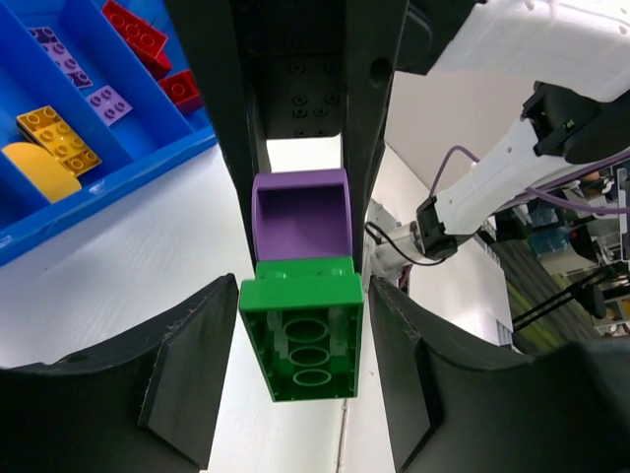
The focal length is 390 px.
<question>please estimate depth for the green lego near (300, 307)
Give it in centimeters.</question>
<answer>The range from the camera to the green lego near (300, 307) is 11 centimeters.</answer>
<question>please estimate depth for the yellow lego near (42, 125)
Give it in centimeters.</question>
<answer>The range from the camera to the yellow lego near (42, 125) is 33 centimeters.</answer>
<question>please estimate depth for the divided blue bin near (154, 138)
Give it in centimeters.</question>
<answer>The range from the camera to the divided blue bin near (154, 138) is 42 centimeters.</answer>
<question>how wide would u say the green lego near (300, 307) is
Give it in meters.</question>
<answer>The estimated width of the green lego near (300, 307) is 0.03 meters.</answer>
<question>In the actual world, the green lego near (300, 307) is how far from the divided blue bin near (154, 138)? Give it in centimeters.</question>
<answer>The segment joining the green lego near (300, 307) and the divided blue bin near (154, 138) has a length of 38 centimeters.</answer>
